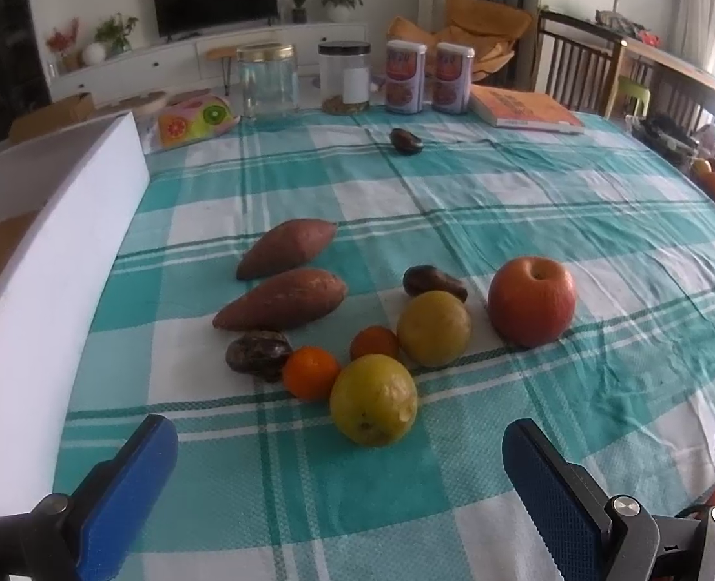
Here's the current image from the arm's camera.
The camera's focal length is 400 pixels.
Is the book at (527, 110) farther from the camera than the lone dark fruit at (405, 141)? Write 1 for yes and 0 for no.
1

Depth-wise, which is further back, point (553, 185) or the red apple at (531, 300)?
point (553, 185)

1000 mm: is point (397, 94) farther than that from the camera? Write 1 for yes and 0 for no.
0

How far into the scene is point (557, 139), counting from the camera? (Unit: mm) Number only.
590

